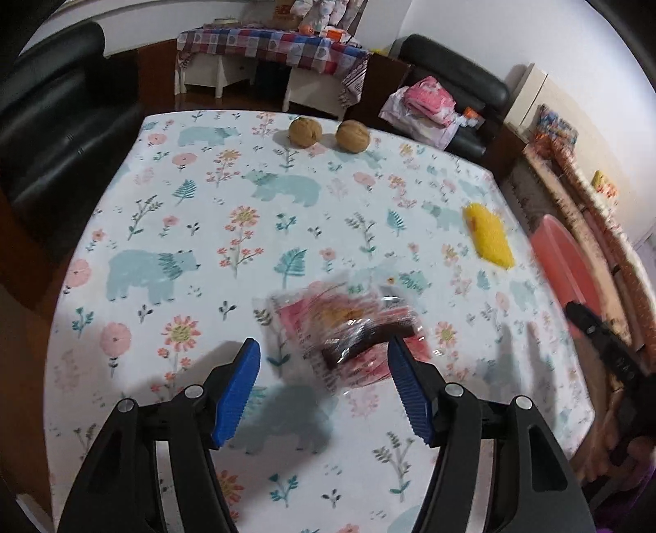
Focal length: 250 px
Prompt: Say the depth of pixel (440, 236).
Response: approx. 224 mm

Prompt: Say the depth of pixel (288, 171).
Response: approx. 210 mm

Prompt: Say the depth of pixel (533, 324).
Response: approx. 203 mm

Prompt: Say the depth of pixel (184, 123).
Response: approx. 210 mm

